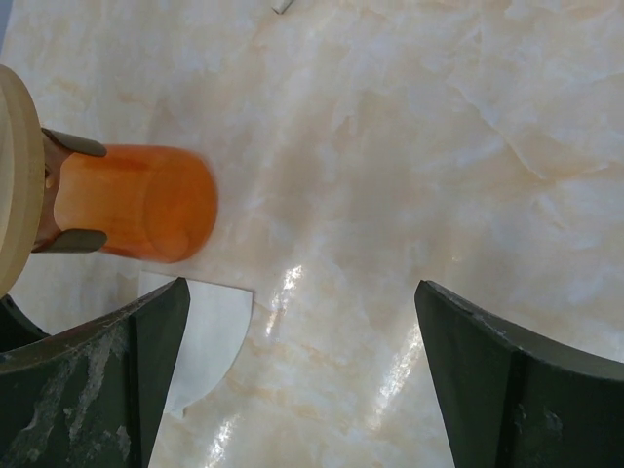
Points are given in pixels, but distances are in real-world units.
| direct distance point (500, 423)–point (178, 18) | 0.347 meters |
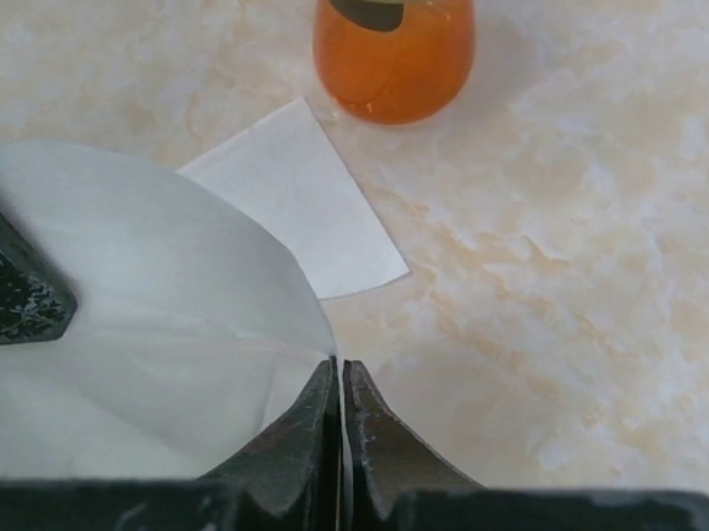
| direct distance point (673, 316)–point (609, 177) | 0.081 meters |
